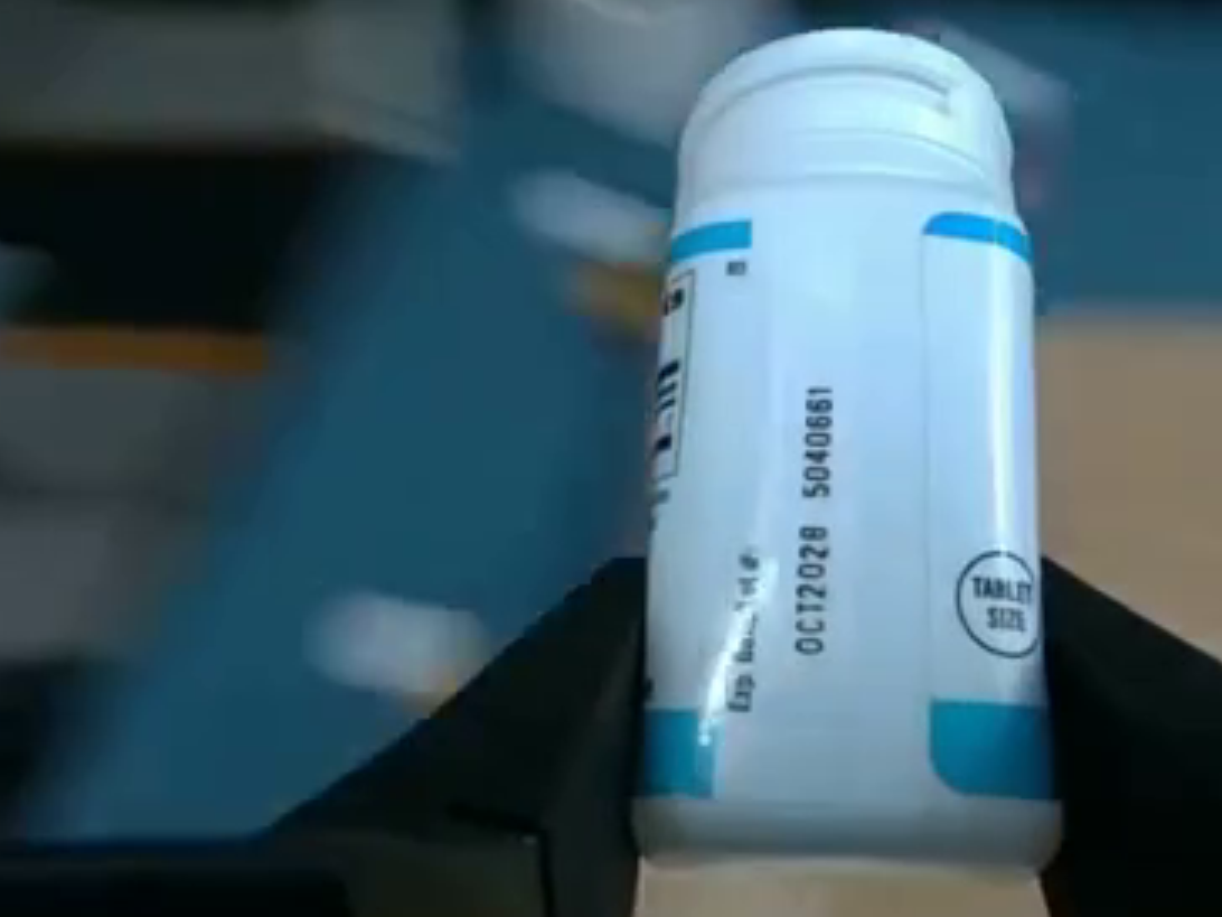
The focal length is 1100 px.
Question: What's the actual width across the white medicine bottle? Measure in cm.
Answer: roughly 3 centimeters

